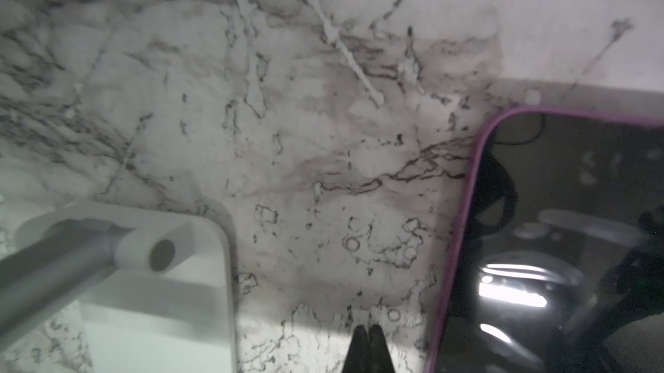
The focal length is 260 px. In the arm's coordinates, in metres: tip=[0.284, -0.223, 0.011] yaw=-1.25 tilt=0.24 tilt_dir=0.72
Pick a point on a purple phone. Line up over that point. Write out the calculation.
Purple phone: at (580, 315)
Going straight down, the gripper lands at: (364, 329)
Error right in the image ~ 0.068 m
Error up in the image ~ 0.018 m
Image right, in the arm's axes = (cos(yaw), sin(yaw)) = (cos(-1.25), sin(-1.25)) = (0.315, -0.949)
Image up, in the arm's axes = (-sin(yaw), cos(yaw)) = (0.949, 0.315)
Move = error right * image right + error up * image up = 0.068 * (0.315, -0.949) + 0.018 * (0.949, 0.315) = (0.039, -0.059) m
Target = tip + move = (0.284, -0.223) + (0.039, -0.059) = (0.323, -0.282) m
Length of the move = sqrt(0.039**2 + (-0.059)**2) = 0.071 m
Already lined up (within 0.02 m)? 0.071 >= 0.02, so no
